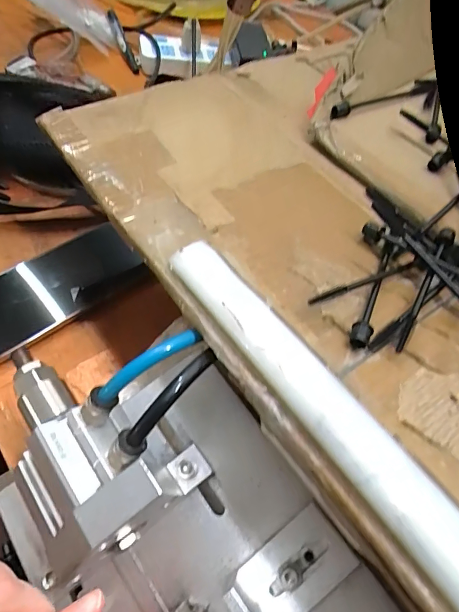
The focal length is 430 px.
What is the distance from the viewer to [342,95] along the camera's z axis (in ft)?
1.099

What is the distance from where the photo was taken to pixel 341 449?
0.176m

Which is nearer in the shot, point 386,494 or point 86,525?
point 386,494

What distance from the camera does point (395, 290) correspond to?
0.248 meters

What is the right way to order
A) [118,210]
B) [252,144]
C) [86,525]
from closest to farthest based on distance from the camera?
[86,525] → [118,210] → [252,144]

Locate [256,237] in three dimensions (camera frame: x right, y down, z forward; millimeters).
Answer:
(17, -42, 262)

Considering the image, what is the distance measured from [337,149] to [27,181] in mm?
325

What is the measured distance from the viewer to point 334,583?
22.5 cm

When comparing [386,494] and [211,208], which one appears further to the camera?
[211,208]

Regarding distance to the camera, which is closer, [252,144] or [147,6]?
[252,144]

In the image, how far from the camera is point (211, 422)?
27.7 cm

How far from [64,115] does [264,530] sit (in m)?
0.320

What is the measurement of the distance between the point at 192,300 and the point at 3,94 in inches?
13.93

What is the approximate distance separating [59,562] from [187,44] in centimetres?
66.6

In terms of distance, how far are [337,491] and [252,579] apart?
0.093m

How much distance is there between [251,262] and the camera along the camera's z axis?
251 millimetres

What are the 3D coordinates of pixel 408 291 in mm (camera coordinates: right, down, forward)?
(105, -9, 249)

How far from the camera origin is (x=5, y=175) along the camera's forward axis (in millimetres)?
451

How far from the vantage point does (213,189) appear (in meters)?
0.287

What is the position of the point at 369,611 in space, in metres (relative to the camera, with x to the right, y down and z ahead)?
(0.072, 0.158, 0.220)

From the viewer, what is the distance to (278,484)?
0.823 ft

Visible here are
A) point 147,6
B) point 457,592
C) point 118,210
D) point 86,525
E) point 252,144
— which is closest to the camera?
point 457,592
